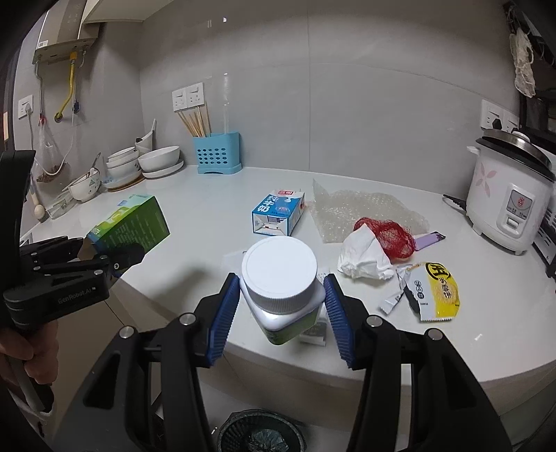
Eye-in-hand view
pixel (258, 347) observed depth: 19.0cm
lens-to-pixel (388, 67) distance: 39.5cm
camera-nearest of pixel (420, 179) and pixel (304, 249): Pixel (304, 249)
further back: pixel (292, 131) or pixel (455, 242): Pixel (292, 131)
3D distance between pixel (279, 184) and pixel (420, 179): 41.3cm
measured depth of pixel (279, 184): 56.4cm
